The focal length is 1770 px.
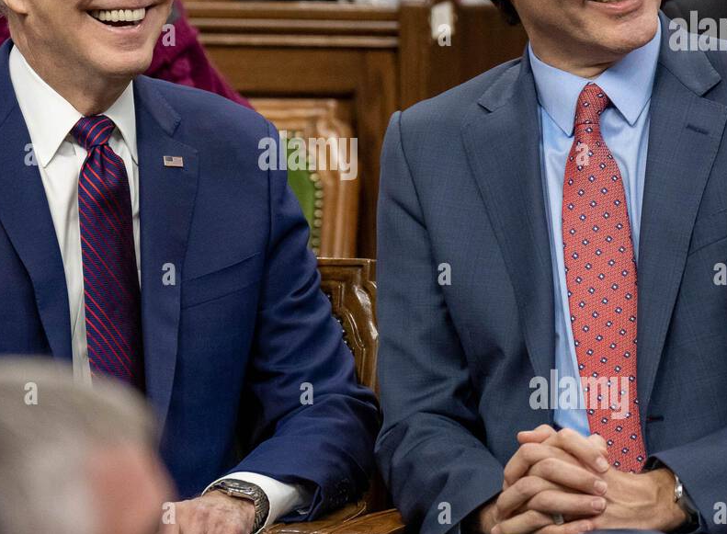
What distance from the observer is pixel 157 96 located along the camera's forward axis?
2.58 m

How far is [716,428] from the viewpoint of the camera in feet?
7.62

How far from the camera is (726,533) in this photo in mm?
2209

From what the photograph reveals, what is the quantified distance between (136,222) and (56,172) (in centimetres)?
13

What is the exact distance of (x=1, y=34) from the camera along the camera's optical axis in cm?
319

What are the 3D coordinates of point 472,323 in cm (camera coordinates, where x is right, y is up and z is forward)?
(15, -8, 239)

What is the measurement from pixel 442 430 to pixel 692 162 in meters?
0.48

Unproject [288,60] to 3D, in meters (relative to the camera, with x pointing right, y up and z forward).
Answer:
(-0.16, 0.43, 3.66)

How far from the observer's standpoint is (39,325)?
7.89 ft

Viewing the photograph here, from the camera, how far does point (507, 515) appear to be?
2.24 metres

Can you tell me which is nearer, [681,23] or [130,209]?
[130,209]

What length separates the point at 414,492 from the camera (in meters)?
2.34

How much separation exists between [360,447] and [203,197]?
421mm

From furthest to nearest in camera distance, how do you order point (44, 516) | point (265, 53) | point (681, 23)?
1. point (265, 53)
2. point (681, 23)
3. point (44, 516)

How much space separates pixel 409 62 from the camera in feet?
11.8

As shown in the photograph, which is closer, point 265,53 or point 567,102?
point 567,102

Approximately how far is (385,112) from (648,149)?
1293 millimetres

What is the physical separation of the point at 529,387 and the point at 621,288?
18cm

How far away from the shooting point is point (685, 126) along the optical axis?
7.76 feet

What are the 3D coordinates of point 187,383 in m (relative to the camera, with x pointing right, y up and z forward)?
(-0.25, -0.16, 2.47)

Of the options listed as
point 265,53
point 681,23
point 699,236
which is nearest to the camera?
point 699,236

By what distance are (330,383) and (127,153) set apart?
0.44m

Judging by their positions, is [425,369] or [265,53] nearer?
[425,369]
